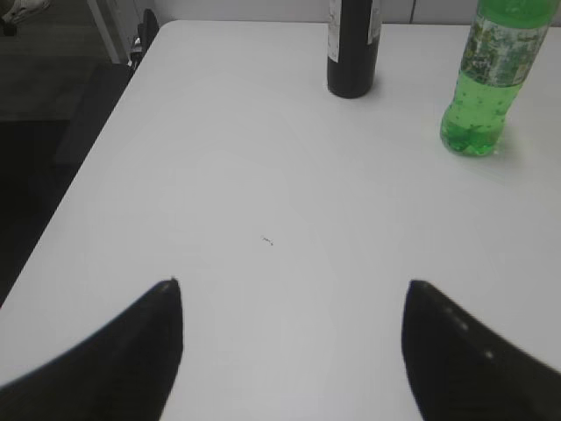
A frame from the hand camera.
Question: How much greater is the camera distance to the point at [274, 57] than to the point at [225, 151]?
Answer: 11.0 centimetres

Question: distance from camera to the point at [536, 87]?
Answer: 52.1 centimetres

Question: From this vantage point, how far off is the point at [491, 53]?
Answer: 36.7 centimetres

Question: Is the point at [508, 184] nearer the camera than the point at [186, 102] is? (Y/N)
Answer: Y

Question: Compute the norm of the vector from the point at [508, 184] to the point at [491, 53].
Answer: 13.0 centimetres

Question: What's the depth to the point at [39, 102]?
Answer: 169.0 centimetres

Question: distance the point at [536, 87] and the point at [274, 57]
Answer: 32.1 centimetres

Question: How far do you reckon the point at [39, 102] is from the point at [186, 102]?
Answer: 146.9 centimetres

